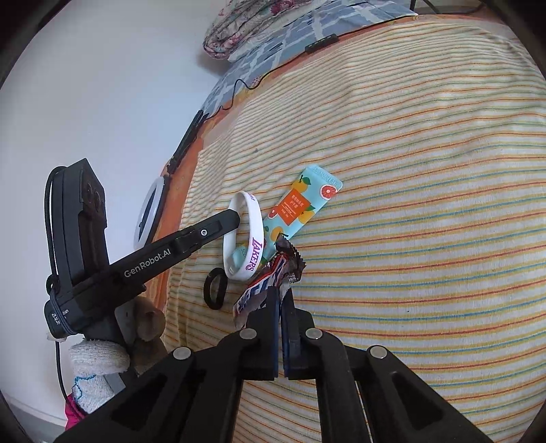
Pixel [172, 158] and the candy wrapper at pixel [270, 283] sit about 56 centimetres from each other.
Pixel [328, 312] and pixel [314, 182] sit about 9 centimetres from each other.
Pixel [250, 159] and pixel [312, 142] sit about 8 centimetres from each other.
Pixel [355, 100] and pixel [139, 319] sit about 25 centimetres from each other.
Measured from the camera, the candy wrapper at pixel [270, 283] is 13 centimetres away.
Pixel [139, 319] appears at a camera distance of 13 centimetres.
